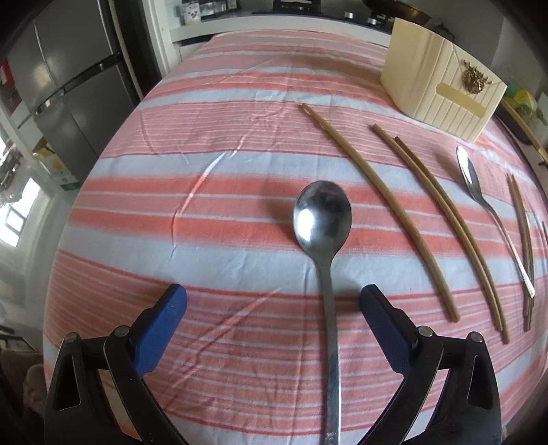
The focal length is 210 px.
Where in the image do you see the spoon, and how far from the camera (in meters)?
(324,223), 0.114 meters

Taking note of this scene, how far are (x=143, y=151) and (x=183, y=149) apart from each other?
0.151 ft

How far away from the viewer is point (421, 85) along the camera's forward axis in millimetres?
156

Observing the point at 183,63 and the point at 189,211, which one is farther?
the point at 183,63

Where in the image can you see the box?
[442,75]

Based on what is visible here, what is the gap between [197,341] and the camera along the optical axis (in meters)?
0.096

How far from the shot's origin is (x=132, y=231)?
0.416ft

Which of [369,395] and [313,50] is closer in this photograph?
[369,395]

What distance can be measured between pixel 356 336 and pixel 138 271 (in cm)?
13.5

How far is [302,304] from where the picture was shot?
107 mm

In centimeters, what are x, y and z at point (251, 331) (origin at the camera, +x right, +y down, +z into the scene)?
(-1.1, 5.4, 10.0)

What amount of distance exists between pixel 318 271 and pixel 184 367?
0.306 feet

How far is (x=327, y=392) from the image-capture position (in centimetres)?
8.2

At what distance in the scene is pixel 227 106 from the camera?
0.191 m

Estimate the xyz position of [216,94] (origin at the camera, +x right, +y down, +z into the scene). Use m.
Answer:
(-0.065, -0.154, 0.205)

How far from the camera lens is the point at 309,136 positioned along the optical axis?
0.168 metres

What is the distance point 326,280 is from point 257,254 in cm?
4.2

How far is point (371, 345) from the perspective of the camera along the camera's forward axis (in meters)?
0.094
